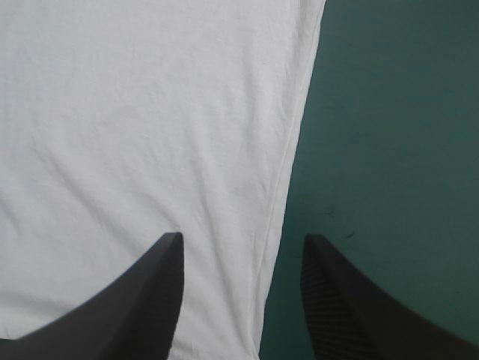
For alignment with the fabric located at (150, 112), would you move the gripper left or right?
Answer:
left
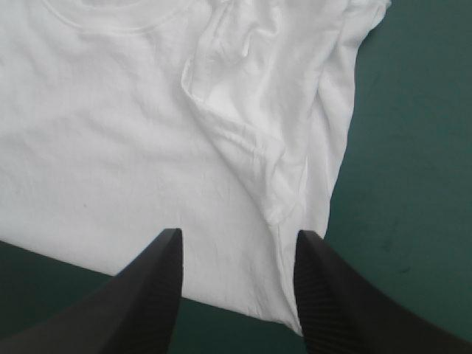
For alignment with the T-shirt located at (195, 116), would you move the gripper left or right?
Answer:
left
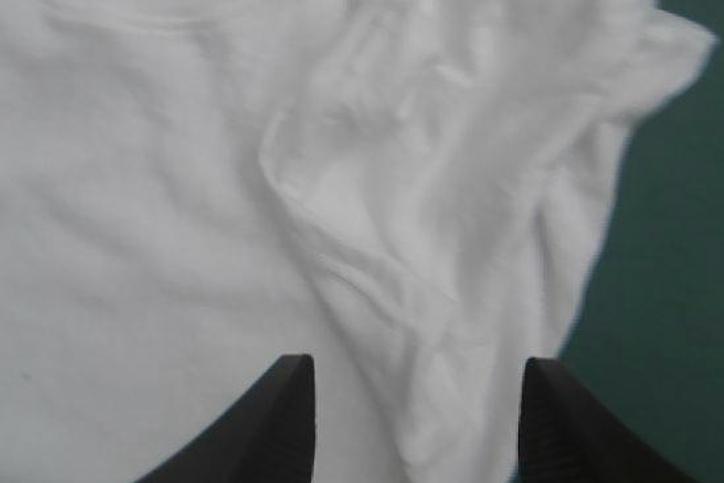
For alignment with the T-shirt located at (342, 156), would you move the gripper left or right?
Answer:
left
